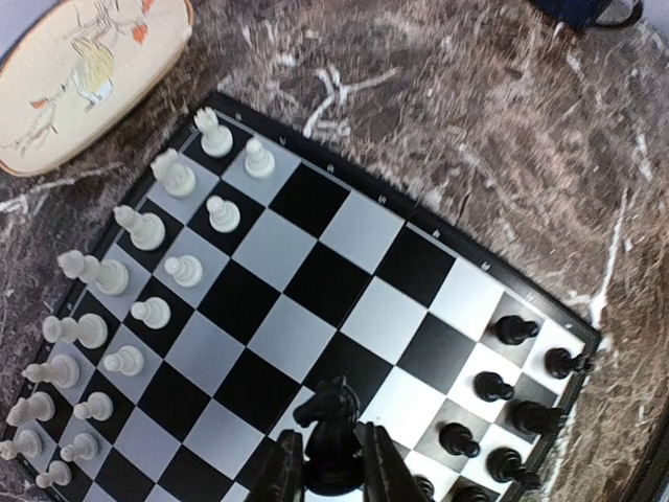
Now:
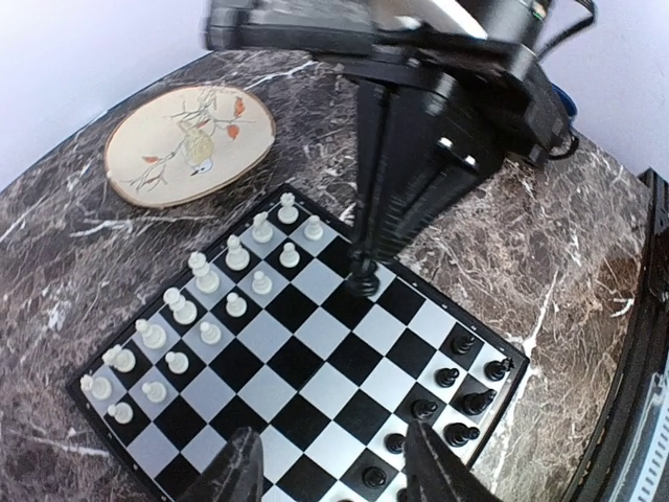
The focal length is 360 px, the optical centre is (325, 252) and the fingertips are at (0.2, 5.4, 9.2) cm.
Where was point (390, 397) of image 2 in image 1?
[409, 426]
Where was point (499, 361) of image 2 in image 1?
[566, 350]
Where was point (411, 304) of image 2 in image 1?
[433, 270]
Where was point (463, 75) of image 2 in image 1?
out of view
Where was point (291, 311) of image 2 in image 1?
[238, 306]
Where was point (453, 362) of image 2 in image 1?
[501, 358]
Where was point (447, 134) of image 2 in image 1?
out of view
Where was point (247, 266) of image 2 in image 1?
[163, 240]
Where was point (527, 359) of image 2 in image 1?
[597, 334]
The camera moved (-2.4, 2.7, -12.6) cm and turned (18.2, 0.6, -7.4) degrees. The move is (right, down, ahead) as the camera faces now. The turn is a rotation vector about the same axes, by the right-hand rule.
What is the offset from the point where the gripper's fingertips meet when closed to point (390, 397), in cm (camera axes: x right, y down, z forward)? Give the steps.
Same point in image 1: (409, 426)
Lens distortion: significant, but it mostly cancels in the depth
With the camera's turn undone = (409, 426) rotated by (-18.2, -0.6, 7.4) degrees = (388, 612)
Shift in y = 612 - 397 = 215 px
Pixels from centre = 612 - 252 = 360 px
Depth = (focal length * move down - pixels from centre * move ahead) / shift = (360 * 2.7 - 360 * (-12.6)) / 215 = (972 - (-4536)) / 215 = 5508 / 215 = 25.6 cm
Right of the camera ≈ 5.0 cm
Down from the camera ≈ 11.1 cm
Offset = (right, down, depth) - fingertips = (5.0, 11.1, 25.6) - (0.2, 5.4, 9.2) = (4.8, 5.7, 16.4) cm
Would the fingertips close on that exact spot? no
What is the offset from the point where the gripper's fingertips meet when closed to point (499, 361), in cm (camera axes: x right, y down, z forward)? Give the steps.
Same point in image 1: (566, 350)
Lens distortion: significant, but it mostly cancels in the depth
With the camera's turn undone = (566, 350) rotated by (-18.2, -0.6, 7.4) degrees = (576, 526)
Shift in y = 526 - 361 = 165 px
Pixels from centre = 526 - 252 = 274 px
Depth = (focal length * move down - pixels from centre * move ahead) / shift = (360 * 2.7 - 274 * (-12.6)) / 165 = (972 - (-3452.4)) / 165 = 4424.4 / 165 = 26.8 cm
Right of the camera ≈ 14.6 cm
Down from the camera ≈ 9.1 cm
Offset = (right, down, depth) - fingertips = (14.6, 9.1, 26.8) - (0.2, 5.4, 9.2) = (14.4, 3.7, 17.6) cm
Would the fingertips close on that exact spot? no
